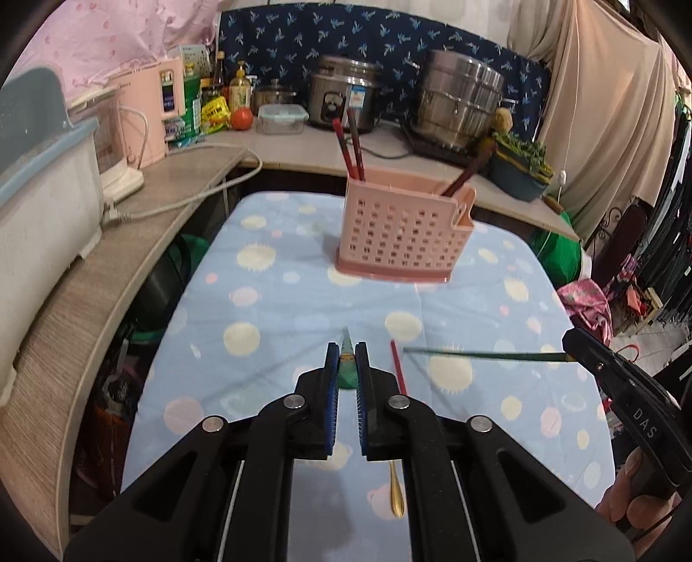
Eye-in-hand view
estimated depth of the gold spoon at pixel (396,493) (centimeters) ... 19
viewer distance to the pink perforated utensil holder at pixel (398,234) (centimeters) ... 34
the pink kettle at pixel (152,113) distance from lens (centimeters) ... 38
